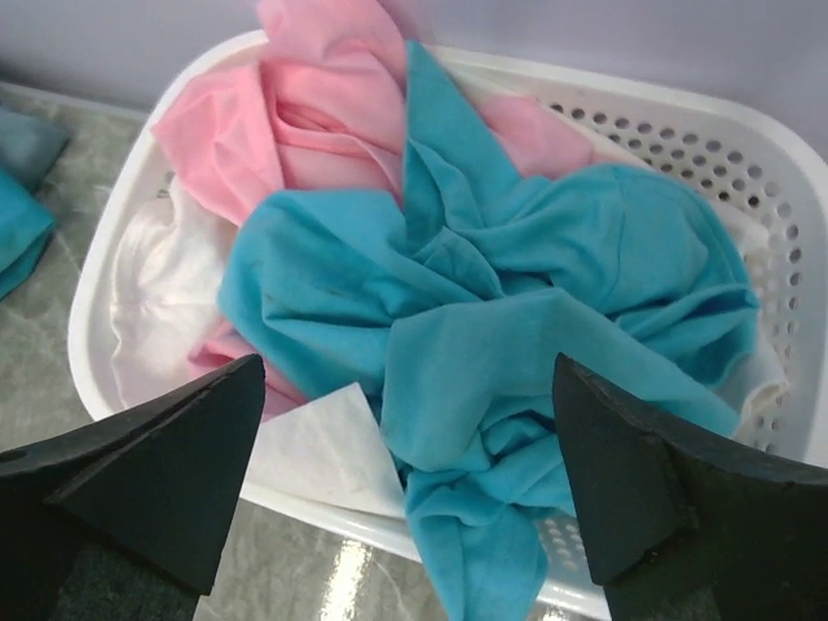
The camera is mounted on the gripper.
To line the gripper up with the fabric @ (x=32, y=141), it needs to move 28 centimeters to the left.
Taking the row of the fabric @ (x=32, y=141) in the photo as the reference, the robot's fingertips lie below it.
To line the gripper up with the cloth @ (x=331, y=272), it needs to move 4 centimeters to the left.
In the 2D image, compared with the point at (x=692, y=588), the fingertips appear higher.
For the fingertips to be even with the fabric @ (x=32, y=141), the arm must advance 24 centimeters.
